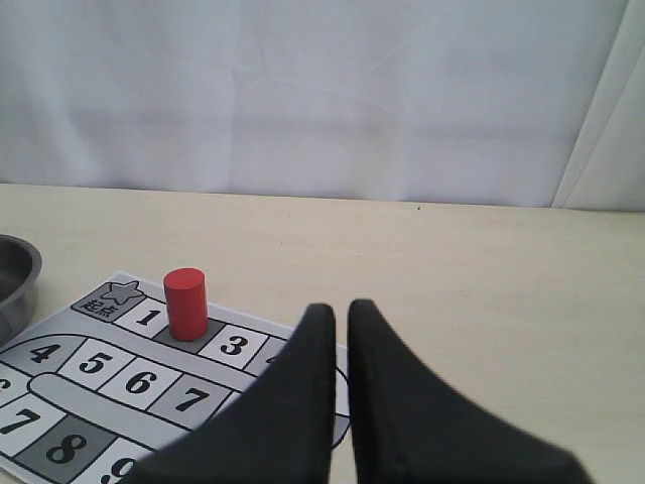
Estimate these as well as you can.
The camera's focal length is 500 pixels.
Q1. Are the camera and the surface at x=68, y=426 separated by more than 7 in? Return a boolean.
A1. true

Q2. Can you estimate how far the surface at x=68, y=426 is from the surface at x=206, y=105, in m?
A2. 0.441 m

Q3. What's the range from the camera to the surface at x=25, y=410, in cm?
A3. 36.5 cm

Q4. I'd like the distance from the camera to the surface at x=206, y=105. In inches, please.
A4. 26.6 in

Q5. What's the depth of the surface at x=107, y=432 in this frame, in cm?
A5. 35.1 cm

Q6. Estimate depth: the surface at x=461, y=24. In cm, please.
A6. 62.1 cm

